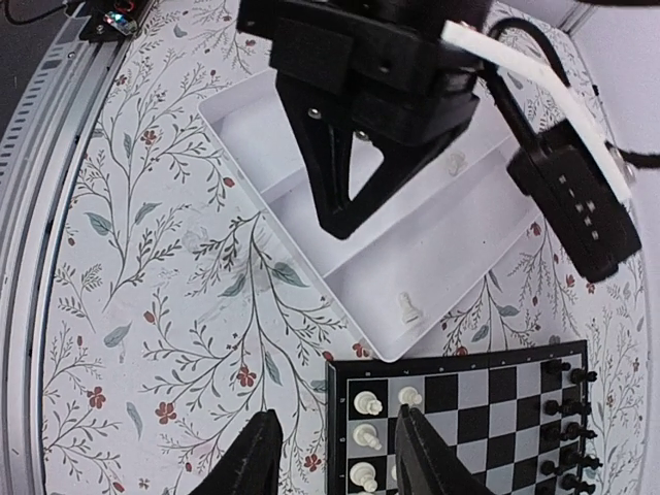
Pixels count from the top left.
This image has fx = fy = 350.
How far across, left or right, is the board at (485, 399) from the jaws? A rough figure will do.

right 132mm

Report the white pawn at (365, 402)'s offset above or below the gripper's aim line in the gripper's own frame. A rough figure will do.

down 121mm

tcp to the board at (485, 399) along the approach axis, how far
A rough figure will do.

120mm

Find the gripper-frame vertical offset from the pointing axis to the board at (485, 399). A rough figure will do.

down 147mm

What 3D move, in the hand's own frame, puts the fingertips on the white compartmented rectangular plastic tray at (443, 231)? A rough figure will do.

right 104mm, down 36mm and forward 228mm

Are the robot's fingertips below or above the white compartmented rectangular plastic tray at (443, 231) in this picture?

below

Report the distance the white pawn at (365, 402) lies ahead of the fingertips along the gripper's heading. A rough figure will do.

107mm

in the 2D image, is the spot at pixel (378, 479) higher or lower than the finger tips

lower

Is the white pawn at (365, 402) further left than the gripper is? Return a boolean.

false

